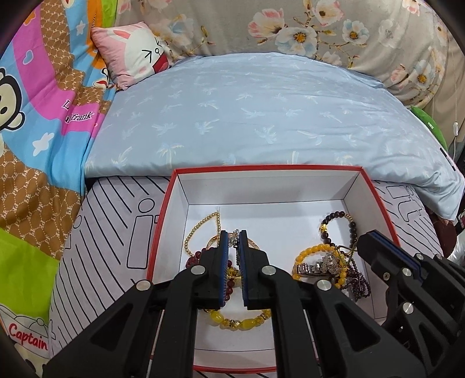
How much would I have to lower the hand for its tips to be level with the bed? 6.6cm
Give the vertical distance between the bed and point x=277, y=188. 2.9cm
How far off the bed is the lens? 18.9cm
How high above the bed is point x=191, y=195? 2.0cm
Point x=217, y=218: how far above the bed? 0.0cm
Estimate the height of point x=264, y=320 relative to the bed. 0.0cm
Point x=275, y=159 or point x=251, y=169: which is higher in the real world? point x=251, y=169
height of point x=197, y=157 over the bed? 3.3cm
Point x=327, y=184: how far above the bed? 3.3cm
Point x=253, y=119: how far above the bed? 3.3cm
